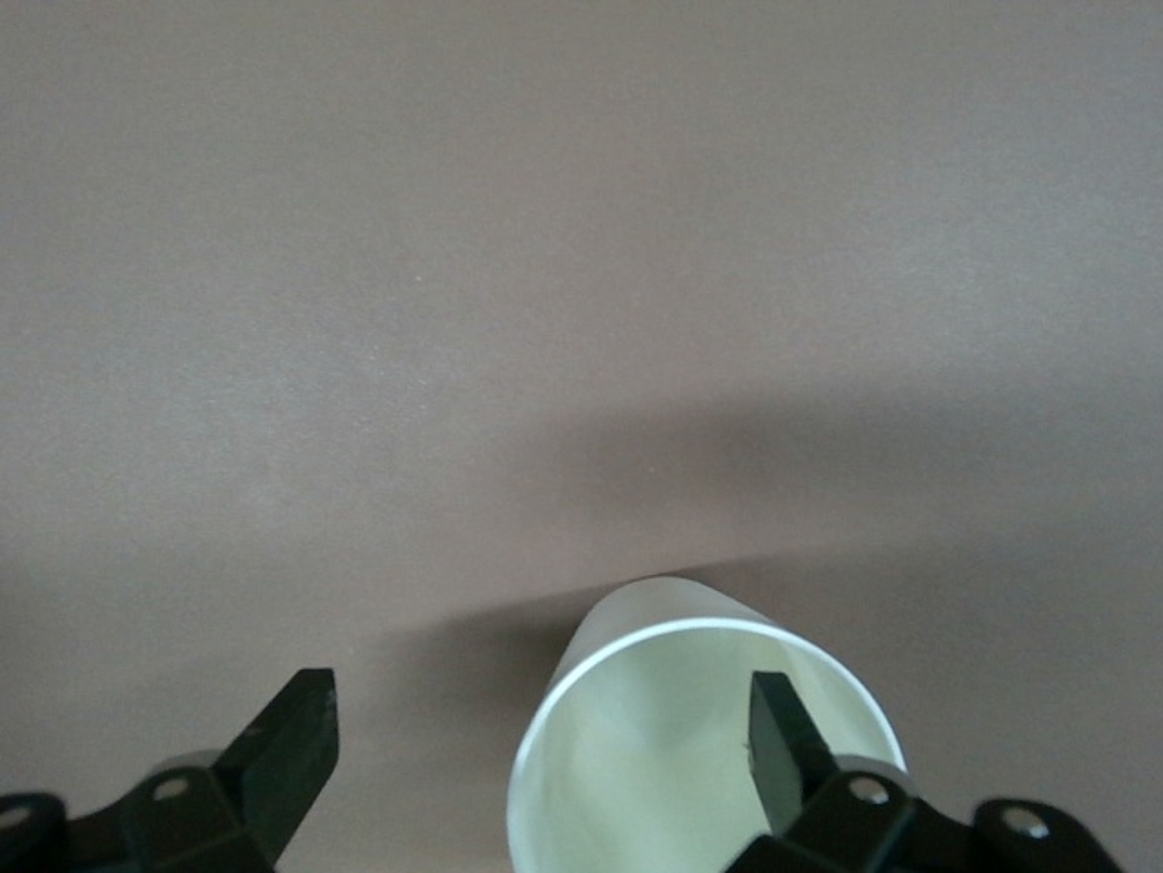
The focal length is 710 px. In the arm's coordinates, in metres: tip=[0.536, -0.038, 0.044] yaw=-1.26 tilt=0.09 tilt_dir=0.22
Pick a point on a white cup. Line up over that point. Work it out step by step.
White cup: pixel (631, 777)
Going straight down, the gripper lands at: (543, 710)
Gap right in the picture: about 0.023 m
Gap up in the picture: about -0.033 m
Picture right, in the arm's axes = (cos(yaw), sin(yaw)) = (cos(-1.26), sin(-1.26)) = (0.306, -0.952)
Picture up, in the arm's axes = (-sin(yaw), cos(yaw)) = (0.952, 0.306)
Move = gap right * picture right + gap up * picture up = 0.023 * (0.306, -0.952) + (-0.033) * (0.952, 0.306) = (-0.024, -0.032) m
New position = tip + move = (0.536, -0.038) + (-0.024, -0.032) = (0.512, -0.070) m
Distance to move = sqrt((-0.024)^2 + (-0.032)^2) = 0.040 m
Lined up before moving (within 0.02 m)? 0.040 >= 0.02, so no
